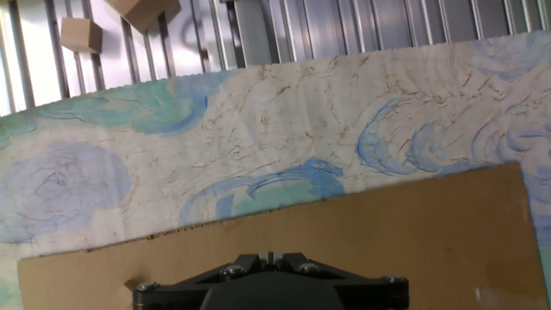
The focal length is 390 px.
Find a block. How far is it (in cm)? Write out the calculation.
Position in the image: (81, 30)
Edges: (80, 51), (83, 19)
Size in pixels = √((83 - 80)² + (51 - 19)²) = 32 px
Actual size ≈ 3.3 cm
Distance = focal length · actual size / size in pixels = 390 · 3.3 / 32 = 40.2 cm
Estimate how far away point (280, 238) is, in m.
0.438
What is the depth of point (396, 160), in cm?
44.9
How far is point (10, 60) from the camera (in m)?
0.438
